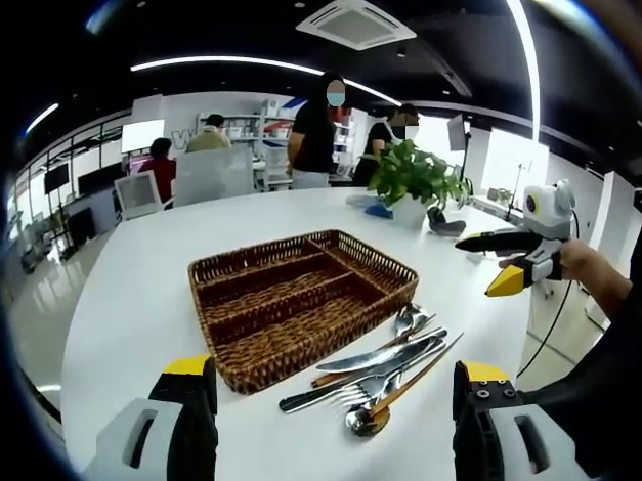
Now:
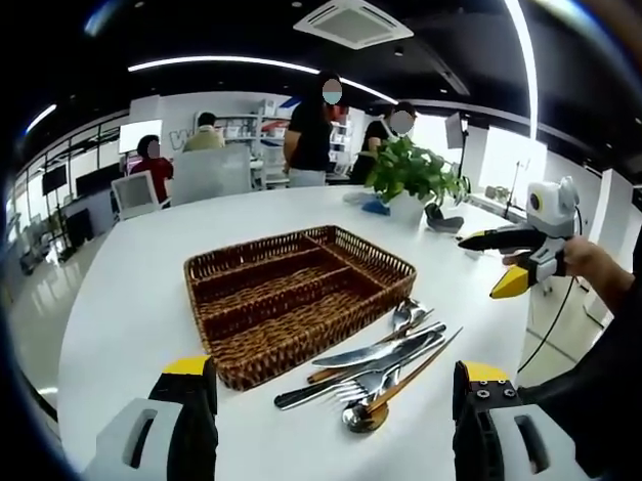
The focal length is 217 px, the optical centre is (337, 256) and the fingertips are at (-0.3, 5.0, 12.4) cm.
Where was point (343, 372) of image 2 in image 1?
[346, 377]
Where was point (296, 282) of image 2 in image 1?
[300, 287]
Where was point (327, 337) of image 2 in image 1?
[330, 342]
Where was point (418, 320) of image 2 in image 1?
[420, 326]
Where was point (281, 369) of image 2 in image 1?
[285, 374]
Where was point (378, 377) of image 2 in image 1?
[380, 381]
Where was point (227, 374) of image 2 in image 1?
[233, 378]
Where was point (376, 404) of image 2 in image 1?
[378, 408]
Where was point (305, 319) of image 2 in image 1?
[309, 324]
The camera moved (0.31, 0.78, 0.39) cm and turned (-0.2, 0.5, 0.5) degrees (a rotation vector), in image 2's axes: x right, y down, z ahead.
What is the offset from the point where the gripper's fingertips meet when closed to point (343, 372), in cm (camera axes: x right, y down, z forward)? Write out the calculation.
In image 1: (346, 377)
Lens distortion: too large to triangulate
Depth ≈ 22.8 cm
Right of the camera ≈ 0.7 cm
Down from the camera ≈ 13.7 cm
Offset = (right, down, depth) - fingertips = (0.7, 13.7, 22.8) - (-0.3, 5.0, 12.4) = (1.0, 8.7, 10.4) cm
If I closed now, would that point be between the fingertips? no
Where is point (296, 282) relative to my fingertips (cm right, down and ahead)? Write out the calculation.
In image 1: (300, 287)
Lens distortion: small
Corrected for the turn = (300, 287) rotated by (0.2, -0.5, -0.5) degrees = (298, 287)
Disparity in y = 287 - 282 = 5 px, too small to triangulate
Depth ≈ 37.1 cm
Right of the camera ≈ -7.2 cm
Down from the camera ≈ 4.7 cm
Offset = (right, down, depth) - fingertips = (-7.2, 4.7, 37.1) - (-0.3, 5.0, 12.4) = (-6.9, -0.3, 24.7) cm
If I closed now, would that point be between the fingertips? no
